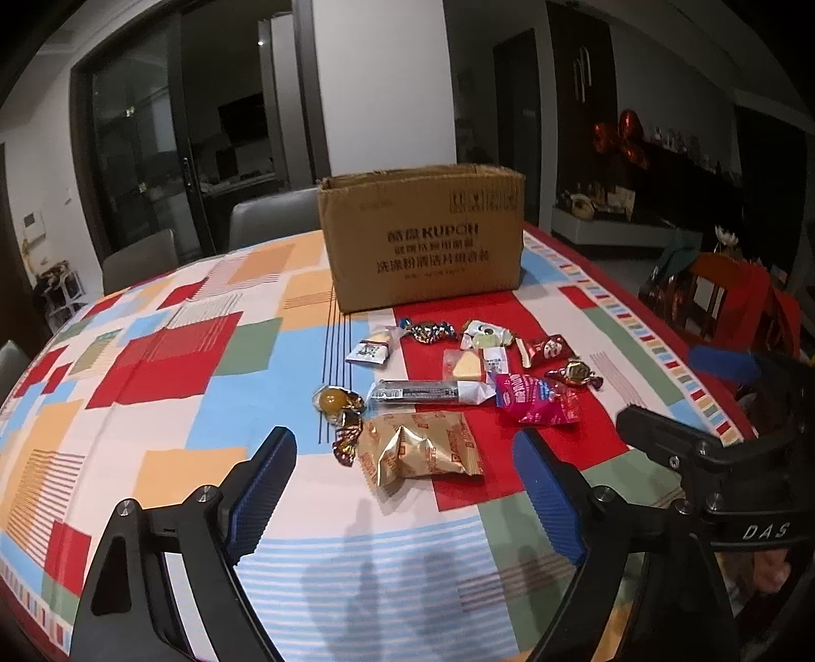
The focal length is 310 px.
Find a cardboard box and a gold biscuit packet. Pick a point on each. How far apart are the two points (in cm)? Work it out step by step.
Cardboard box: pixel (437, 230), depth: about 32.8 cm
Gold biscuit packet: pixel (428, 442), depth: about 18.3 cm
Difference across the image: about 18.7 cm
Depth difference = 32.8 - 18.3 = 14.5 cm
Straight-line distance = sqrt(difference across the image^2 + depth difference^2) = sqrt(18.7^2 + 14.5^2) = 23.7 cm
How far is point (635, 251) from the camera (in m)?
2.19
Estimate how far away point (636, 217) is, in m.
2.01
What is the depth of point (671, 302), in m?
0.43
